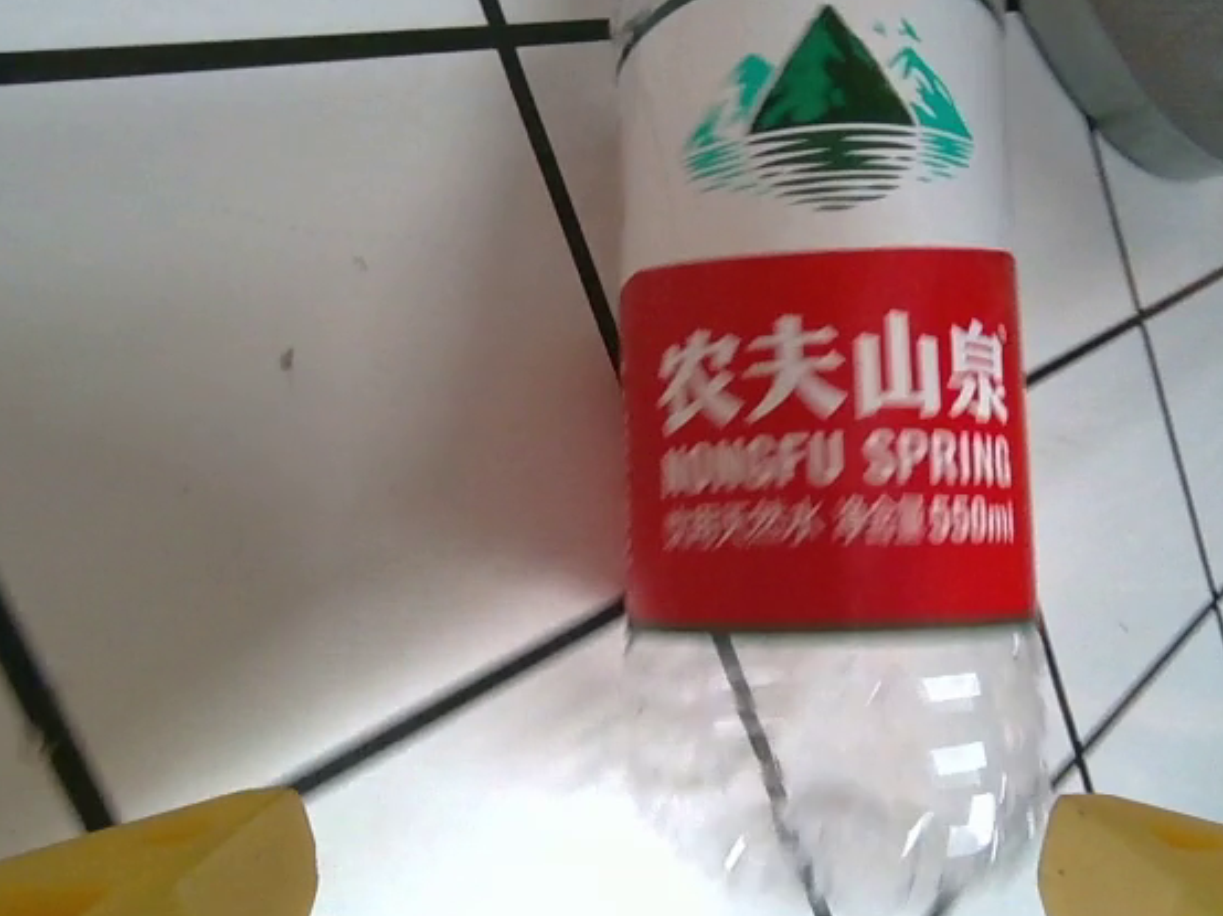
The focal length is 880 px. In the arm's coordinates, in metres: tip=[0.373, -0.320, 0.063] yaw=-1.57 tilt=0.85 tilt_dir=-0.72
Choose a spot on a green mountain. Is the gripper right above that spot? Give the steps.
Green mountain: at (828, 107)
Where the gripper would land: (466, 772)
Error right in the image ≈ 0.020 m
Error up in the image ≈ 0.089 m
Image right, in the arm's axes = (cos(yaw), sin(yaw)) = (cos(-1.57), sin(-1.57)) = (0.001, -1.000)
Image up, in the arm's axes = (-sin(yaw), cos(yaw)) = (1.000, 0.001)
Move = error right * image right + error up * image up = 0.020 * (0.001, -1.000) + 0.089 * (1.000, 0.001) = (0.089, -0.020) m
New position = tip + move = (0.373, -0.320) + (0.089, -0.020) = (0.462, -0.340) m
Length of the move = sqrt(0.089^2 + (-0.020)^2) = 0.091 m
Lined up (within 0.02 m)? 0.091 >= 0.02, so no
